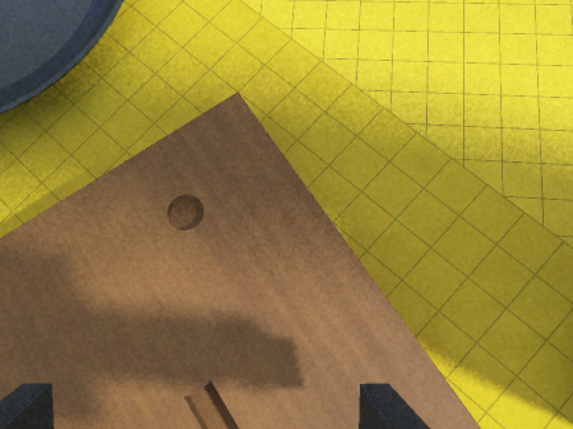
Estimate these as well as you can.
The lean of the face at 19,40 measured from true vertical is 90°.
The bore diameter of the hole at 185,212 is 1.2 cm.
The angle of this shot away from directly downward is 18°.
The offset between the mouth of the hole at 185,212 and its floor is 0.4 cm.
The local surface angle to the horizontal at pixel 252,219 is 0°.
